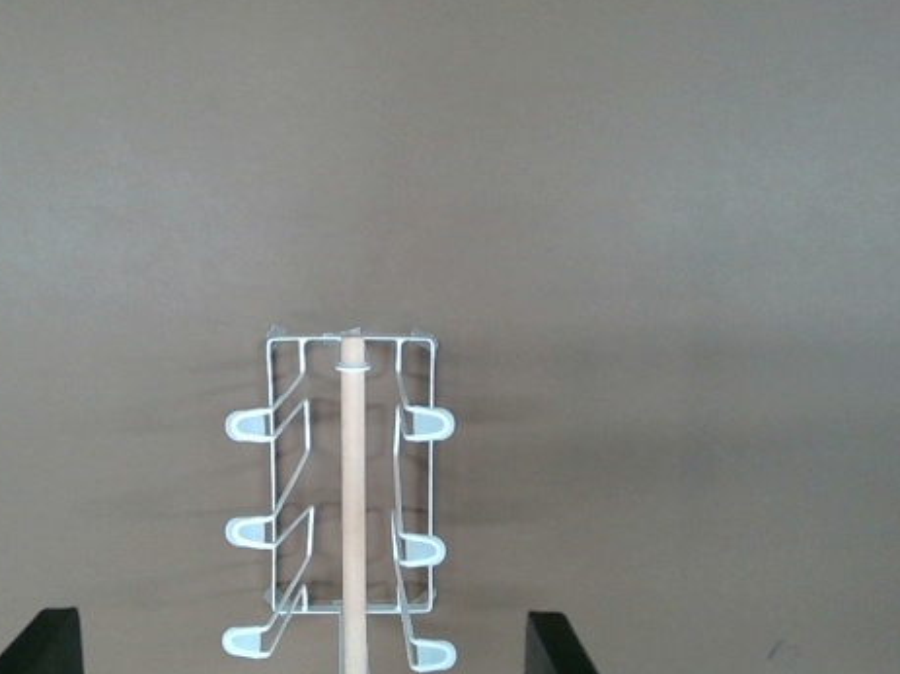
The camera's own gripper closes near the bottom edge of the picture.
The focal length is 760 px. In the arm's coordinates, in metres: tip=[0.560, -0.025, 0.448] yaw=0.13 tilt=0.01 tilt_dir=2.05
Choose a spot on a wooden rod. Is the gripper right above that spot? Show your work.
Wooden rod: at (355, 663)
Spot straight below the gripper: (340, 403)
Offset right in the picture: about 0.009 m
Offset up in the picture: about -0.136 m
Picture right, in the arm's axes = (cos(yaw), sin(yaw)) = (cos(0.13), sin(0.13)) = (0.992, 0.130)
Picture up, in the arm's axes = (-sin(yaw), cos(yaw)) = (-0.130, 0.992)
Move = offset right * picture right + offset up * picture up = 0.009 * (0.992, 0.130) + (-0.136) * (-0.130, 0.992) = (0.027, -0.134) m
New position = tip + move = (0.560, -0.025) + (0.027, -0.134) = (0.587, -0.159) m
Distance to move = sqrt(0.027^2 + (-0.134)^2) = 0.137 m
Lined up (within 0.02 m)? 0.137 >= 0.02, so no
